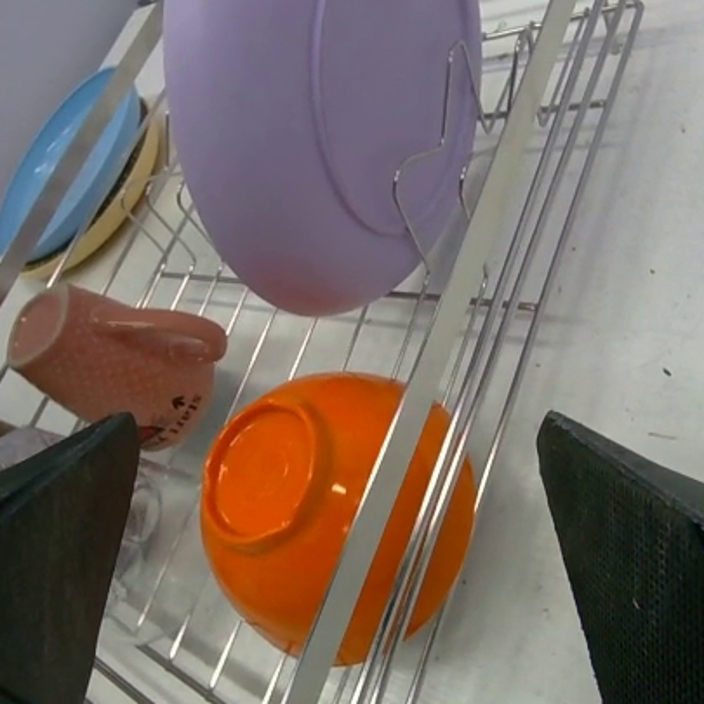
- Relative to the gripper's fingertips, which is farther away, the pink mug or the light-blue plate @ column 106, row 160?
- the light-blue plate
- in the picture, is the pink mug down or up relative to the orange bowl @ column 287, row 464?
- up
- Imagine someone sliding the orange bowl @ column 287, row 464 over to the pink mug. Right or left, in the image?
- left
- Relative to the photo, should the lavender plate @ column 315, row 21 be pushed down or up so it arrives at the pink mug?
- down
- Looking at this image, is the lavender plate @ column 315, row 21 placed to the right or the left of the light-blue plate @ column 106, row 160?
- right
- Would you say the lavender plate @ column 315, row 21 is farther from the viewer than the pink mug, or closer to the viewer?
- closer
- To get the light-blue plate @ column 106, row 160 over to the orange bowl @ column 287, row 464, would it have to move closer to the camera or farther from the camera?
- closer
